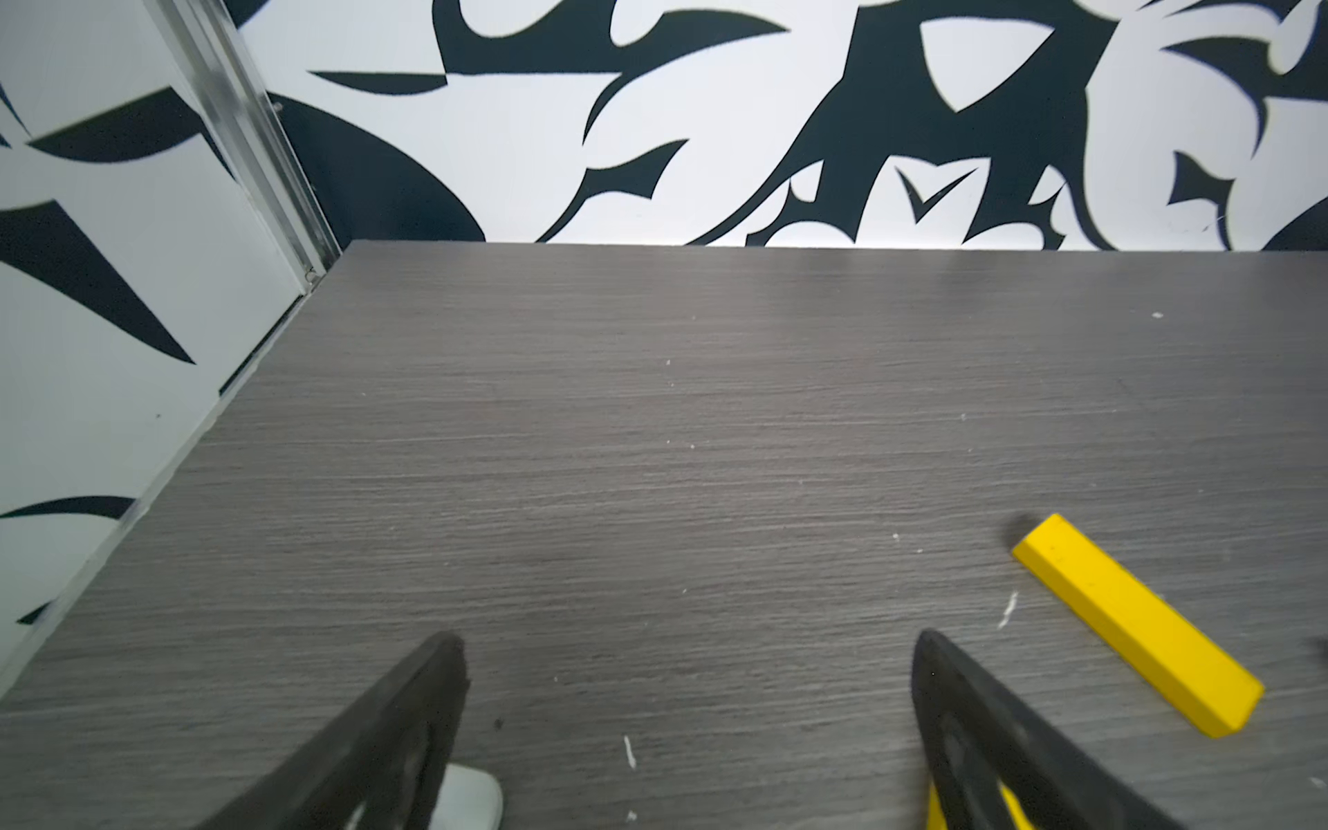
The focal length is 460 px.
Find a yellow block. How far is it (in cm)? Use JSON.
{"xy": [1134, 626], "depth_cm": 20.6}
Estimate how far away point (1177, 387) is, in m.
0.347
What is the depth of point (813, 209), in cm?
47.0
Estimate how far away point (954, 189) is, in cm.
47.6
